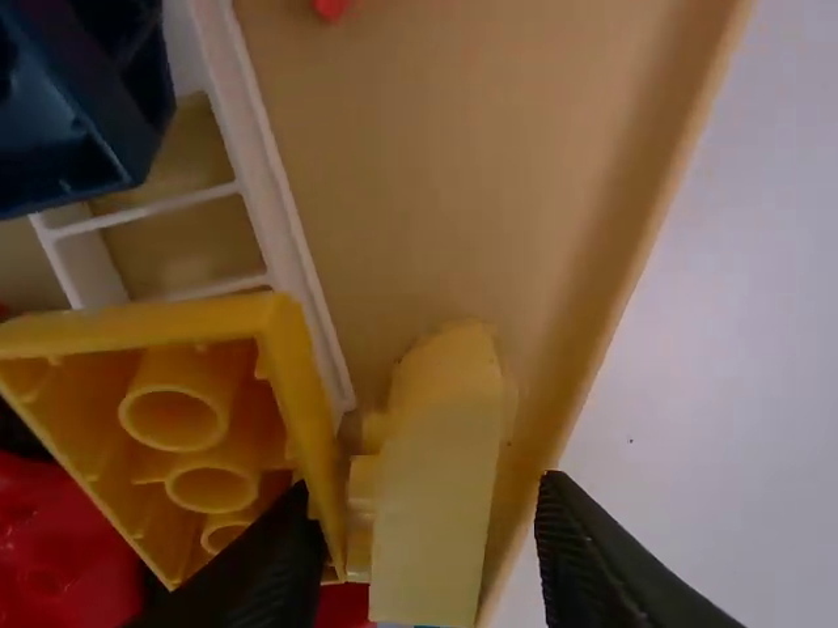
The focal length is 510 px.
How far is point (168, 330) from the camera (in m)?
0.064
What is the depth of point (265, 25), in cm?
8.9
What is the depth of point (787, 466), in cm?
12.1
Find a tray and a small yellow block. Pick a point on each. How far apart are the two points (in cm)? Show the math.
Tray: at (498, 132), depth ≈ 9.4 cm
Small yellow block: at (439, 523), depth ≈ 8.4 cm
Gap in the image plane ≈ 6.9 cm
Depth gap = 9.4 - 8.4 = 1.0 cm
Straight-line distance = √(gap in the image plane² + depth gap²) = √(6.9² + 1.0²) = 7.0 cm
